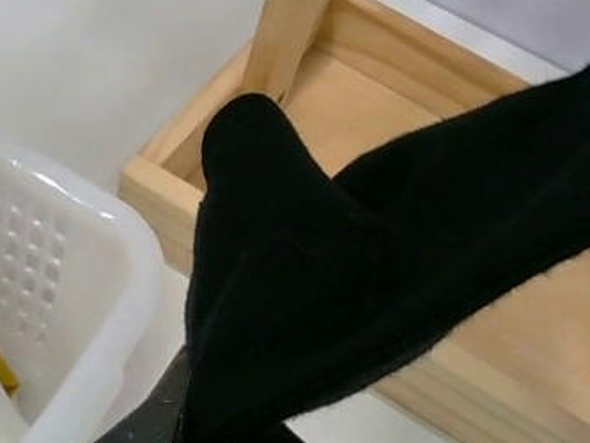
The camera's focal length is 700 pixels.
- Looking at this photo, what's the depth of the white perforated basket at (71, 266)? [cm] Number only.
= 27.6
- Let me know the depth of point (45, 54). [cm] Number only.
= 45.1
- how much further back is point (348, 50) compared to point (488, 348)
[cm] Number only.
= 10.9
